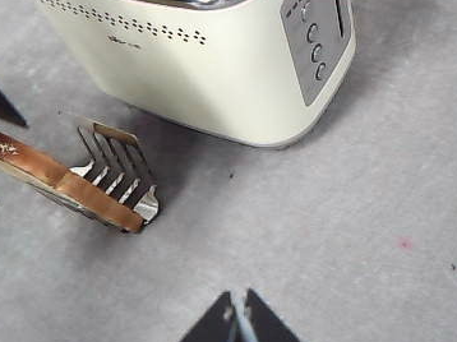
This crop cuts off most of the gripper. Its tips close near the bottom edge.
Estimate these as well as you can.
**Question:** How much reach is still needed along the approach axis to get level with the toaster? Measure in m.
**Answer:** 0.270 m.

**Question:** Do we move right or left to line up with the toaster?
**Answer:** Left.

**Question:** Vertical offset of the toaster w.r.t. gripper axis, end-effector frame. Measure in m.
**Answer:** Up 0.054 m.

